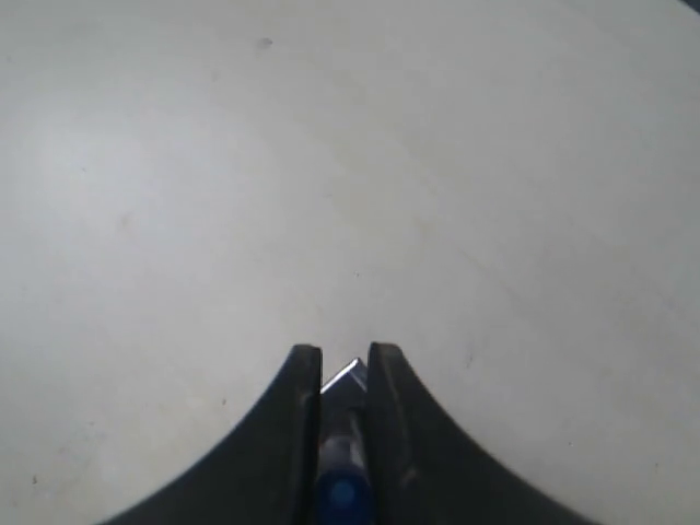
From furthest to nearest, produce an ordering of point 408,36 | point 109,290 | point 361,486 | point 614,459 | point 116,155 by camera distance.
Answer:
point 408,36, point 116,155, point 109,290, point 614,459, point 361,486

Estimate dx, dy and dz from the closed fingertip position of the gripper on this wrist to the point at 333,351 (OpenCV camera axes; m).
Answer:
(-0.006, 0.017, 0.115)

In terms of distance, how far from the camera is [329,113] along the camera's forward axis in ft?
0.891

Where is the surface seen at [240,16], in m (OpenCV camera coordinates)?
(-0.058, -0.120, 0.292)

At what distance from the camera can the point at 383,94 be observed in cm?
27.5

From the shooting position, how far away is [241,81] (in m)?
0.278

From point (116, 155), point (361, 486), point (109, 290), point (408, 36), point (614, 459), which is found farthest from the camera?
point (408, 36)

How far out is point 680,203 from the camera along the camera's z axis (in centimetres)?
25.6

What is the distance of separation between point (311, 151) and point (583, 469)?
7.22 inches

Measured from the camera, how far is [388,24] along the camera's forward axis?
0.949ft

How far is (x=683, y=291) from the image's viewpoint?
243 mm

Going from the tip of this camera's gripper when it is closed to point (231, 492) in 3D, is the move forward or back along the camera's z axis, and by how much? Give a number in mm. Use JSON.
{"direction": "back", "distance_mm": 56}

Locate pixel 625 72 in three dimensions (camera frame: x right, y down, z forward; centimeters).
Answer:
(14.2, -8.6, 27.9)

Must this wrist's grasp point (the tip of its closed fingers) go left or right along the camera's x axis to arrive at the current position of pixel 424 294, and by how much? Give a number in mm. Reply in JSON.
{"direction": "right", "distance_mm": 35}

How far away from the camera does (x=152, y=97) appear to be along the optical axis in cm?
27.6

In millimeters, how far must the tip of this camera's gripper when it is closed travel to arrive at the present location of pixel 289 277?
129

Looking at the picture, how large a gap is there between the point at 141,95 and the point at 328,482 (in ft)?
0.778

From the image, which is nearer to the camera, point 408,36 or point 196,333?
point 196,333

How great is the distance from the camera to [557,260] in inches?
9.72

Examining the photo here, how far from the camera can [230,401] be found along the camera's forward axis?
229 millimetres

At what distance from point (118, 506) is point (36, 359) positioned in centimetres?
7.2

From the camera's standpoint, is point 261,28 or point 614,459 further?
point 261,28

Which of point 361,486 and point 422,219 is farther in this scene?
point 422,219

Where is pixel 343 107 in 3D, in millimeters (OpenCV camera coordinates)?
(-2, -67, 273)

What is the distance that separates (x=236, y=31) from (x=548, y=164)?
0.175m

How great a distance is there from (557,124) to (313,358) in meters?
0.213

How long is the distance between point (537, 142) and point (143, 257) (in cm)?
19.6
